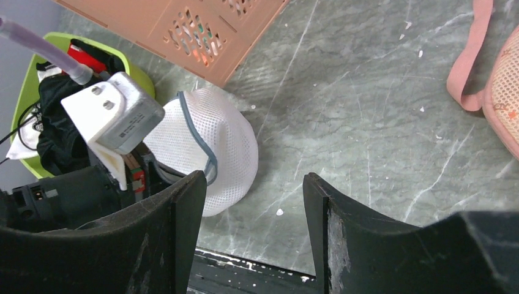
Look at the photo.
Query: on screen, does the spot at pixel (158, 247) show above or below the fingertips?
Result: below
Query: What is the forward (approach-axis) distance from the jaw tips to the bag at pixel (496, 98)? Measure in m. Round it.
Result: 0.11
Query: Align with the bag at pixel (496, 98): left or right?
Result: right
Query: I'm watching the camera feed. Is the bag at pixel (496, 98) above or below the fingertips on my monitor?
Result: above
